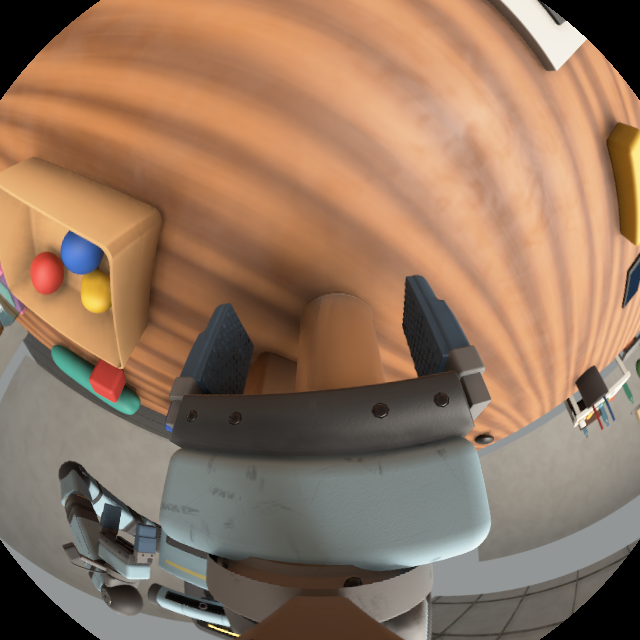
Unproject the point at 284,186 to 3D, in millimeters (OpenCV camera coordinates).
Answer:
(-21, -80, 123)

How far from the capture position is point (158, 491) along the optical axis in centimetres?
255.1

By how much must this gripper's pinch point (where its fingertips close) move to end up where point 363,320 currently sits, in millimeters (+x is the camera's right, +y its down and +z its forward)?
(30, 3, 31)

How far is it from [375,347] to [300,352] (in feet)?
0.17

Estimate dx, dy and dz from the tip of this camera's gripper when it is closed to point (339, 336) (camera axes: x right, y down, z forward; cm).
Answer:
(1.2, 1.3, 1.3)

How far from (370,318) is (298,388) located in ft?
0.25

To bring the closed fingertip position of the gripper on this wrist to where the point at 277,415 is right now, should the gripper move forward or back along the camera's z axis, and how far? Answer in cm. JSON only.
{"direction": "back", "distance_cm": 6.8}

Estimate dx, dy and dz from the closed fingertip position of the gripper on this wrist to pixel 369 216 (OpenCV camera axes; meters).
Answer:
(0.031, -0.063, 0.005)

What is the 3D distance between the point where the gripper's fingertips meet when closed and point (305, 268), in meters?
0.05

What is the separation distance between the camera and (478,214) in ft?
0.42

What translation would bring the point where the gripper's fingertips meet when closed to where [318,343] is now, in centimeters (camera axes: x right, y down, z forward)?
(-0.1, 1.7, 1.4)

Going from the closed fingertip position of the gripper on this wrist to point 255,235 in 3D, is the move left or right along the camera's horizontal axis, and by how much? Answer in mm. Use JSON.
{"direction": "left", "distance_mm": 43}

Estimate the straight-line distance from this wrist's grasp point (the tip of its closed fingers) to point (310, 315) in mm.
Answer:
40

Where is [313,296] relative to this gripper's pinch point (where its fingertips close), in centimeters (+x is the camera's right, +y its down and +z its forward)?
(-0.5, -1.5, 5.0)

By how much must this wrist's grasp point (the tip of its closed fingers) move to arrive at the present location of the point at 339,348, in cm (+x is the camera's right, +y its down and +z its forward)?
(1.1, 2.0, 0.6)

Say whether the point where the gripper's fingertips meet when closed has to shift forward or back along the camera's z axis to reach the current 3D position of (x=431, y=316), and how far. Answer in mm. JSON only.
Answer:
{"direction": "back", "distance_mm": 42}

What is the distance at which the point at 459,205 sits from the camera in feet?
0.41

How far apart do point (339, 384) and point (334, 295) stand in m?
0.08

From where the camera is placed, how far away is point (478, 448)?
0.67 meters

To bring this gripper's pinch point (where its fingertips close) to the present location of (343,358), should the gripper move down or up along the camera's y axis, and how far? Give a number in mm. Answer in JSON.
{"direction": "down", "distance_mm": 25}
